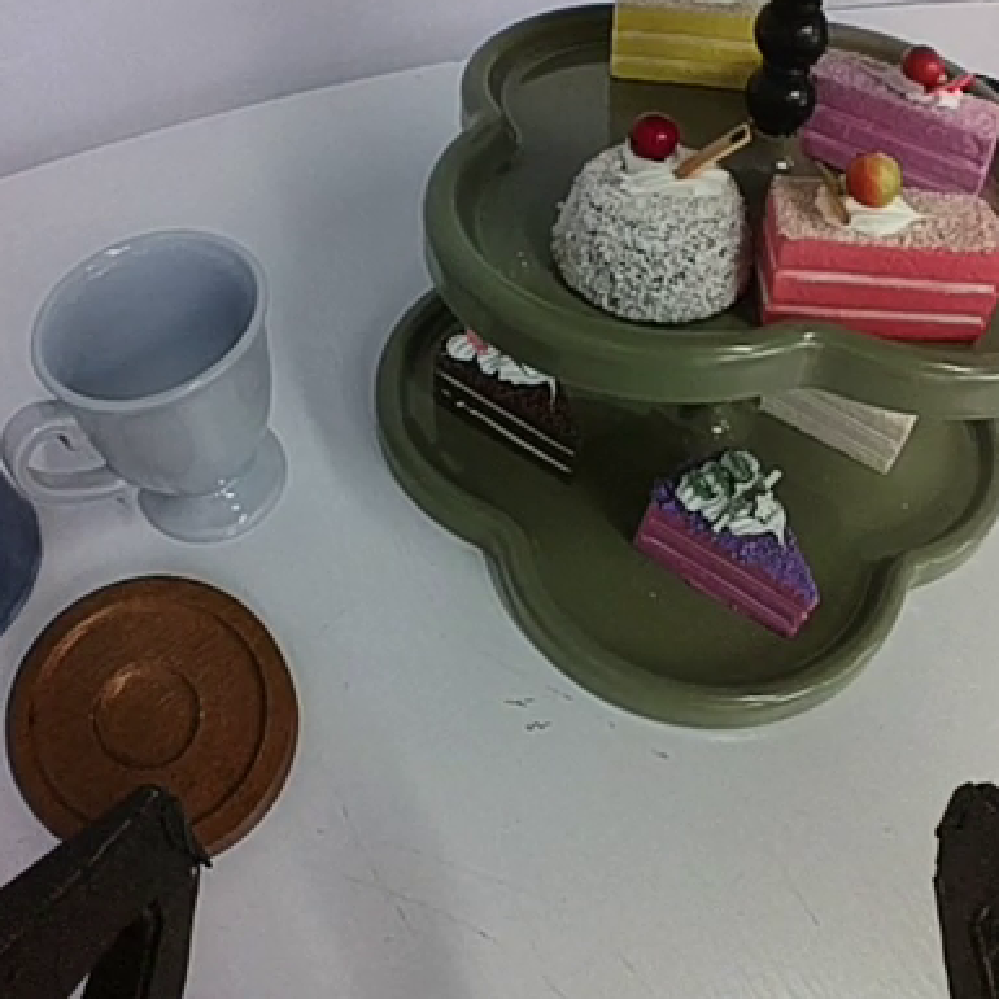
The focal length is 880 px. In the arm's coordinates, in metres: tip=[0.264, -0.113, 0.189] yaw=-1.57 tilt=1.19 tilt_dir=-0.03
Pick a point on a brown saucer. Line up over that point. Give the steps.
Brown saucer: at (156, 681)
Where the gripper would land: (519, 975)
Offset right in the image ~ -0.133 m
Offset up in the image ~ 0.088 m
Image right, in the arm's axes = (cos(yaw), sin(yaw)) = (cos(-1.57), sin(-1.57)) = (0.001, -1.000)
Image up, in the arm's axes = (-sin(yaw), cos(yaw)) = (1.000, 0.001)
Move = offset right * image right + offset up * image up = -0.133 * (0.001, -1.000) + 0.088 * (1.000, 0.001) = (0.088, 0.133) m
Target = tip + move = (0.264, -0.113) + (0.088, 0.133) = (0.352, 0.020) m
Distance to move = sqrt(0.088**2 + 0.133**2) = 0.159 m
Lined up to begin with (within 0.02 m)? 0.159 >= 0.02, so no
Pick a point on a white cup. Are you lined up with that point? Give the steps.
White cup: at (149, 336)
Where the gripper would land: (519, 975)
Offset right in the image ~ -0.155 m
Offset up in the image ~ 0.204 m
Image right, in the arm's axes = (cos(yaw), sin(yaw)) = (cos(-1.57), sin(-1.57)) = (0.001, -1.000)
Image up, in the arm's axes = (-sin(yaw), cos(yaw)) = (1.000, 0.001)
Move = offset right * image right + offset up * image up = -0.155 * (0.001, -1.000) + 0.204 * (1.000, 0.001) = (0.204, 0.155) m
Target = tip + move = (0.264, -0.113) + (0.204, 0.155) = (0.468, 0.042) m
Distance to move = sqrt(0.204**2 + 0.155**2) = 0.256 m
Lined up (within 0.02 m)? 0.256 >= 0.02, so no
